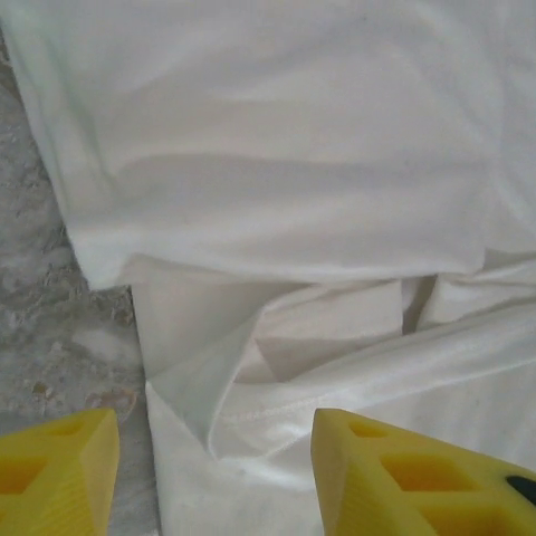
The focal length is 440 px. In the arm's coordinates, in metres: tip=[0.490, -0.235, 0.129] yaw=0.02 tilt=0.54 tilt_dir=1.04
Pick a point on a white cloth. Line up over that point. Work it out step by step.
White cloth: pixel (264, 162)
Where the gripper would land: (144, 349)
Offset right in the image ≈ 0.055 m
Offset up in the image ≈ 0.085 m
Image right, in the arm's axes = (cos(yaw), sin(yaw)) = (cos(0.02), sin(0.02)) = (1.000, 0.020)
Image up, in the arm's axes = (-sin(yaw), cos(yaw)) = (-0.020, 1.000)
Move = offset right × image right + offset up × image up = 0.055 × (1.000, 0.020) + 0.085 × (-0.020, 1.000) = (0.053, 0.086) m
New position = tip + move = (0.490, -0.235) + (0.053, 0.086) = (0.543, -0.149) m
Distance to move = √(0.053² + 0.086²) = 0.101 m
Lined up already (within 0.02 m)? 0.101 ≥ 0.02, so no
